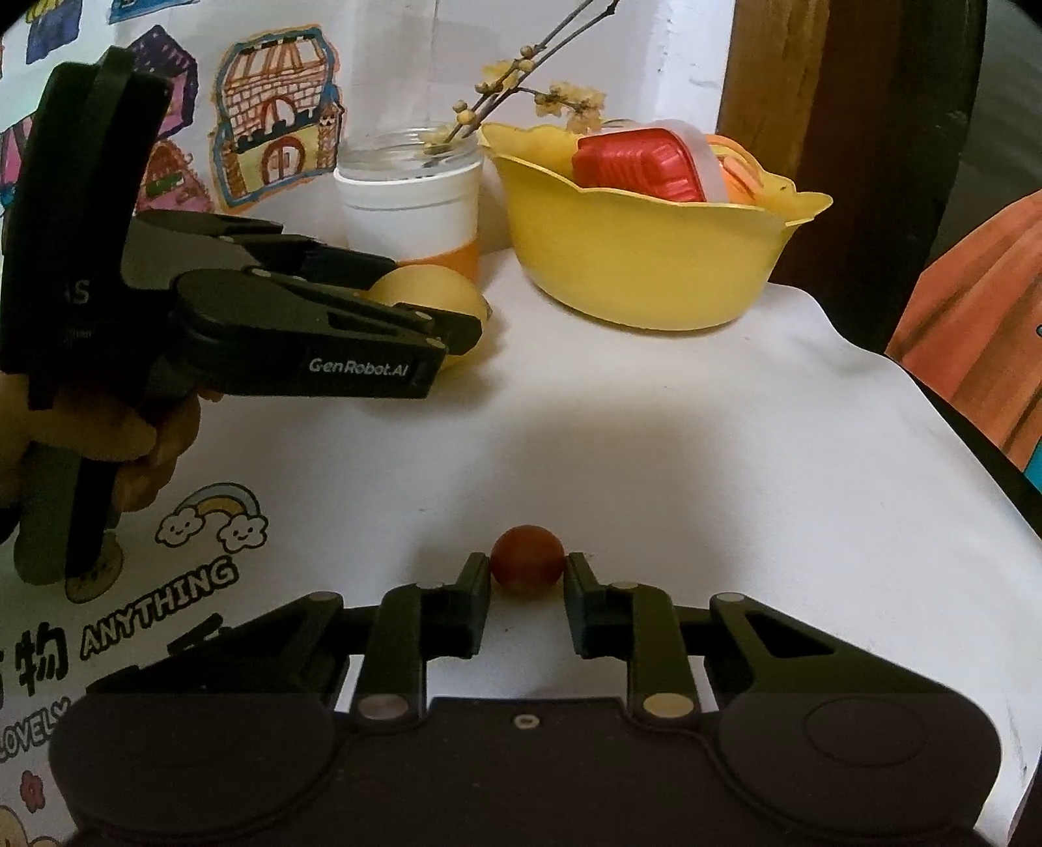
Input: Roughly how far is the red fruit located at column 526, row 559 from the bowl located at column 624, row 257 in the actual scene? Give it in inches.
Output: 6.4 in
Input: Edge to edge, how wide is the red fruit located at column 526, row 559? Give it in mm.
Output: 21 mm
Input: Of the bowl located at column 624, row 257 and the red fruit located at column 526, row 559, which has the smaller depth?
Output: the red fruit
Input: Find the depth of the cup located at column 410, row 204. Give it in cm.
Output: 21.9 cm
